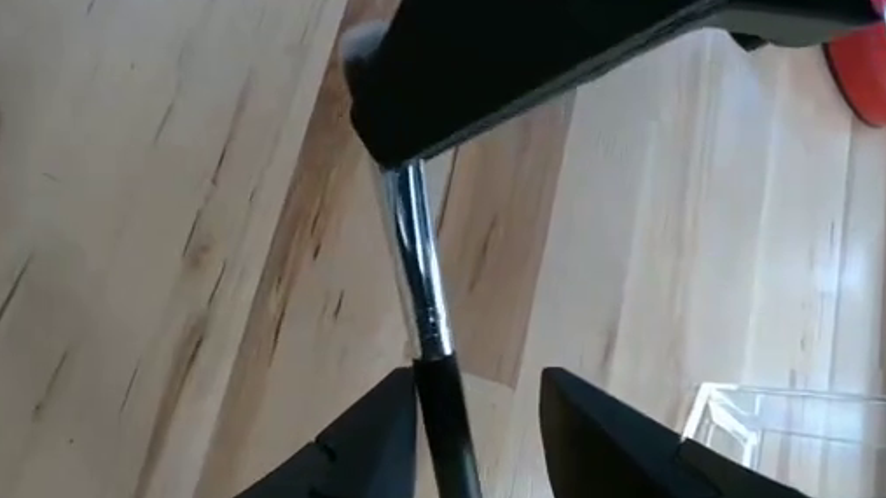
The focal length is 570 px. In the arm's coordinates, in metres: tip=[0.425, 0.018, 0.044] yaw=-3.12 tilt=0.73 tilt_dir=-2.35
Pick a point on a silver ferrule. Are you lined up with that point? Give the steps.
Silver ferrule: pixel (401, 186)
Going straight down, the gripper lands at: (370, 380)
Offset right in the image ≈ -0.026 m (as if seen from straight overhead; perspective puts the point's pixel right of the landing spot)
Offset up in the image ≈ 0.033 m
Image right, in the arm's axes = (cos(yaw), sin(yaw)) = (cos(-3.12), sin(-3.12)) = (-1.000, -0.022)
Image up, in the arm's axes = (-sin(yaw), cos(yaw)) = (0.022, -1.000)
Move = offset right * image right + offset up * image up = -0.026 * (-1.000, -0.022) + 0.033 * (0.022, -1.000) = (0.027, -0.032) m
New position = tip + move = (0.425, 0.018) + (0.027, -0.032) = (0.452, -0.014) m
Length of the move = sqrt(0.027^2 + (-0.032)^2) = 0.042 m
Lined up (within 0.02 m)? 0.042 >= 0.02, so no
